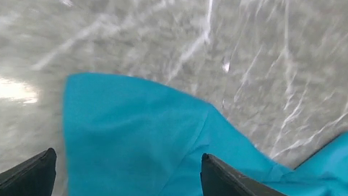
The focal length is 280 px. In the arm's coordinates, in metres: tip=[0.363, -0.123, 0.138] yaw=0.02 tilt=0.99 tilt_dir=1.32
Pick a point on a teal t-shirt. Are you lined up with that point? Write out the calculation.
Teal t-shirt: at (140, 189)
Spot straight below the gripper: (88, 150)
Gap right in the image ≈ 0.047 m
Gap up in the image ≈ -0.035 m
Image right, in the arm's axes = (cos(yaw), sin(yaw)) = (cos(0.02), sin(0.02)) = (1.000, 0.020)
Image up, in the arm's axes = (-sin(yaw), cos(yaw)) = (-0.020, 1.000)
Move = gap right × image right + gap up × image up = 0.047 × (1.000, 0.020) + (-0.035) × (-0.020, 1.000) = (0.048, -0.034) m
Goal = tip + move = (0.363, -0.123) + (0.048, -0.034) = (0.411, -0.157) m
Length of the move = √(0.048² + (-0.034)²) = 0.059 m
Lined up (within 0.02 m)? 0.059 ≥ 0.02, so no
